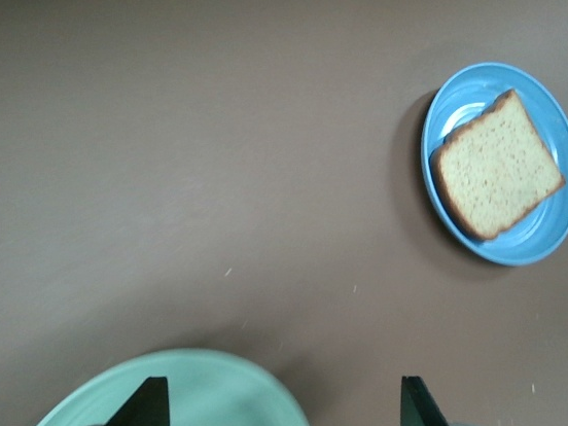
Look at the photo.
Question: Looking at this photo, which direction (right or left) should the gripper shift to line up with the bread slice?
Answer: right

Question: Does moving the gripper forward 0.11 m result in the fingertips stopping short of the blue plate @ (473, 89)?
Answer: Yes

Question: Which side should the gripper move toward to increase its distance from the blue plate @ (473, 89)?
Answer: left

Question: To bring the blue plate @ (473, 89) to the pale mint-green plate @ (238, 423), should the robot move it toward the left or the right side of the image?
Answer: left

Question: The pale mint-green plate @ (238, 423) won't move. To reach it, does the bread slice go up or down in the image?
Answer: down

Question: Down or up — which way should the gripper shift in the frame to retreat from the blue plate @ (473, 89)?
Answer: down

